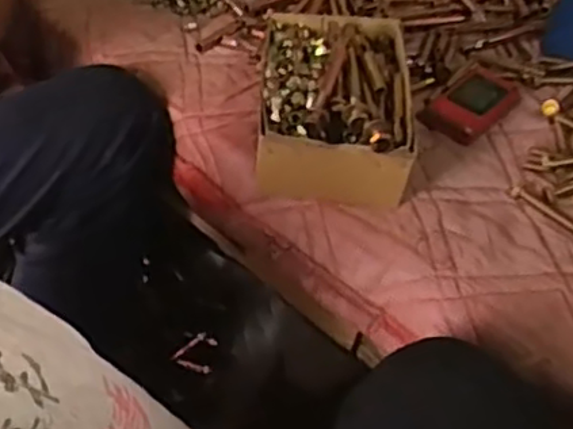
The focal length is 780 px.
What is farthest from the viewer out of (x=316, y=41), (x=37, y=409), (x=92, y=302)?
(x=92, y=302)

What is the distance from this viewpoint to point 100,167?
2.398ft

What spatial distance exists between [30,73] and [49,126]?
21.7cm

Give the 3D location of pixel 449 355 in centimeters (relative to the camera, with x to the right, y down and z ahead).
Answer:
(10.7, 9.4, 54.0)

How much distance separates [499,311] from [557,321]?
0.157ft

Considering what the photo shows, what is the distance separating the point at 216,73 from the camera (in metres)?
0.804

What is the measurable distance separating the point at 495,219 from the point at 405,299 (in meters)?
0.118

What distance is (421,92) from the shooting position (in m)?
0.839

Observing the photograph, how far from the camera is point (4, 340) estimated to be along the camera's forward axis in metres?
0.508

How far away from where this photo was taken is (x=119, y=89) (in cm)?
74.5

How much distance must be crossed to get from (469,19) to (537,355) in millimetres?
427

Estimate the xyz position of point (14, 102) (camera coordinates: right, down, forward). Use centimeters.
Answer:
(-25.6, -10.6, 70.7)

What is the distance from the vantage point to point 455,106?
788 millimetres

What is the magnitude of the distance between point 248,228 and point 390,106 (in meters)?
0.170

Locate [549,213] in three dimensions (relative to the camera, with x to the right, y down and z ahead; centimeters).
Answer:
(23.2, -0.2, 73.2)

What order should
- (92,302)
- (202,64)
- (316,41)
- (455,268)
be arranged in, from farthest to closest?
(92,302) > (202,64) > (316,41) > (455,268)

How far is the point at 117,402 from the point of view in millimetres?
579

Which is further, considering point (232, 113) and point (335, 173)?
point (232, 113)

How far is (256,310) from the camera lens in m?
1.209

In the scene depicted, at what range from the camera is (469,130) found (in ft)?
2.553

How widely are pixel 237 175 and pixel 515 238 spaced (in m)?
0.252

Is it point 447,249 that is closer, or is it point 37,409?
point 37,409

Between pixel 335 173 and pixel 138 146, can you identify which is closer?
pixel 335 173
